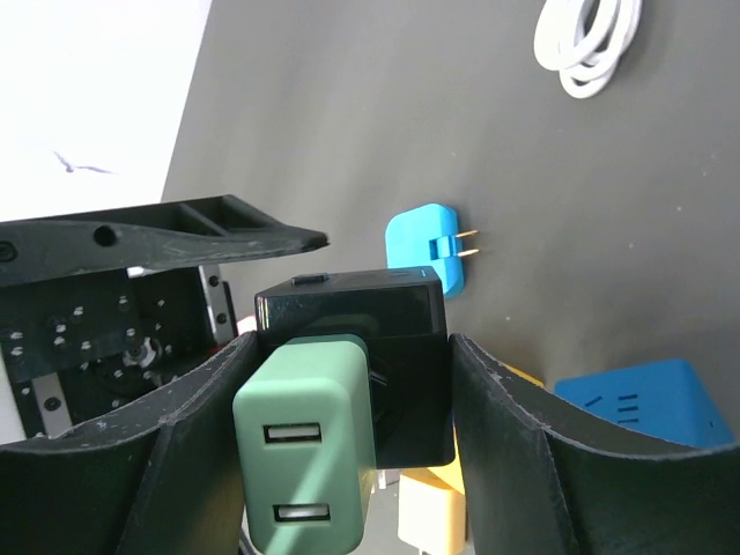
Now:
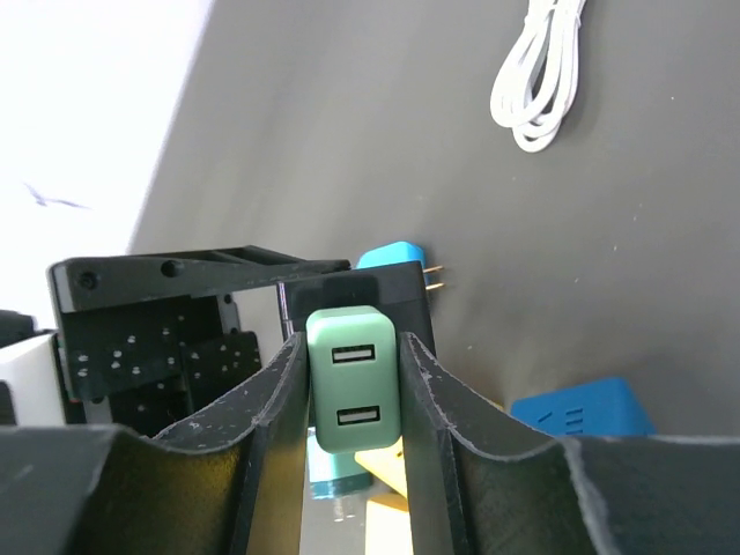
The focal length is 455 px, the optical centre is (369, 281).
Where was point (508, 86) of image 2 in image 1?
[555, 22]
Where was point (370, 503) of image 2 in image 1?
[402, 477]
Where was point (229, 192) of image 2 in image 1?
[251, 153]
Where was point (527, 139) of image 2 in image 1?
[577, 83]
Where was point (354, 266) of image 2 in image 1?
[379, 234]
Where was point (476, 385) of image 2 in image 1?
[515, 359]
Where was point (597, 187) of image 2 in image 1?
[659, 138]
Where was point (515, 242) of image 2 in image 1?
[559, 203]
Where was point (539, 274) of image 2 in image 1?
[587, 239]
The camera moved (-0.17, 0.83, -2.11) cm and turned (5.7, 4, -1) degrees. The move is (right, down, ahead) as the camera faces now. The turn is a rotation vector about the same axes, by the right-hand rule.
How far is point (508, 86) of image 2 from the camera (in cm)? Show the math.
Match in image 1: (555, 22)
Lens distortion: small
Corrected for the turn = (555, 22) rotated by (-5.7, -4, 1) degrees = (515, 87)
Parallax in x = 515 - 508 = 7 px, too small to triangulate
Depth by eye ≈ 28.0 cm
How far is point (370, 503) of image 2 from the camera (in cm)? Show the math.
Match in image 1: (402, 477)
Lens distortion: small
Corrected for the turn = (402, 477) rotated by (-5.7, -4, 1) degrees = (367, 533)
Parallax in y = 533 - 503 = 30 px
Pixels from centre = 533 - 281 = 252 px
Depth = (focal length · move down - pixels from centre · move ahead) / parallax = (455 · 0.83 - 252 · (-2.11)) / 30 = (377.65 - (-531.72)) / 30 = 909.37 / 30 = 30.3 cm
